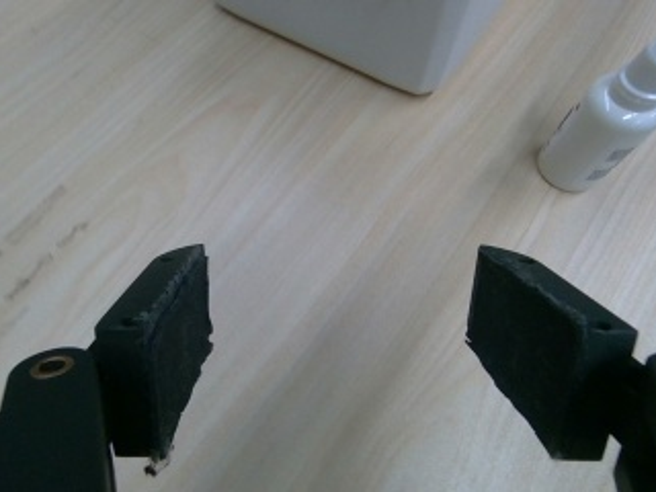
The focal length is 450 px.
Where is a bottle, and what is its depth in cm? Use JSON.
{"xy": [622, 113], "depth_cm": 17.2}
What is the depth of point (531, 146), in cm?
22.9
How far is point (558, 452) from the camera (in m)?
0.074
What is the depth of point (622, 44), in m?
0.253
